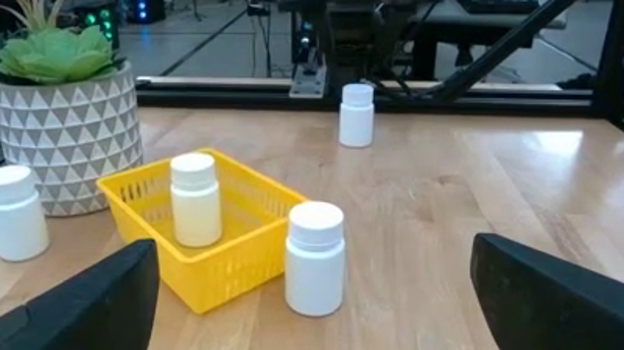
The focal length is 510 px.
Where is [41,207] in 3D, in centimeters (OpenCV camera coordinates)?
(-22.6, 2.7, 40.0)

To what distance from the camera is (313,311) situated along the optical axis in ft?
1.124

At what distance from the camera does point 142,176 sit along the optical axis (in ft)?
1.388

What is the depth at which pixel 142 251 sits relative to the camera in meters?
0.096

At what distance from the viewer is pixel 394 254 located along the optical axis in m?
0.417

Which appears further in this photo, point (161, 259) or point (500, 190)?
point (500, 190)

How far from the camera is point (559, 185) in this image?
543 millimetres

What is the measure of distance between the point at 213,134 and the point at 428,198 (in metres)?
0.299

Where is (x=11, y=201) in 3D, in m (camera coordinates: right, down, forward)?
(-0.233, 0.021, 0.369)

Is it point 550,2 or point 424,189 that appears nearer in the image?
point 424,189

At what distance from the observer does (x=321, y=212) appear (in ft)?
1.077

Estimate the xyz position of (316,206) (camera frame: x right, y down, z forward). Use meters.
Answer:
(0.002, 0.020, 0.334)

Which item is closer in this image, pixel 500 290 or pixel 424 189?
pixel 500 290

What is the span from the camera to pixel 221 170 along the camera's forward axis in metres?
0.467

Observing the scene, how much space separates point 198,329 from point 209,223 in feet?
0.331

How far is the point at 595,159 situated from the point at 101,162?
540 millimetres

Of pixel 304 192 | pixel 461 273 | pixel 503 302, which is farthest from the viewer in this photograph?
pixel 304 192

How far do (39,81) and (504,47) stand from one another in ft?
1.966

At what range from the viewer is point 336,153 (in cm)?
61.5

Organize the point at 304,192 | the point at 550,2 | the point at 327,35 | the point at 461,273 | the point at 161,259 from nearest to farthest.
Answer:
the point at 161,259
the point at 461,273
the point at 304,192
the point at 327,35
the point at 550,2

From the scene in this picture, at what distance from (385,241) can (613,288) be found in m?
0.358

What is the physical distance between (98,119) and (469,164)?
402 mm

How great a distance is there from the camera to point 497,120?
0.727 meters
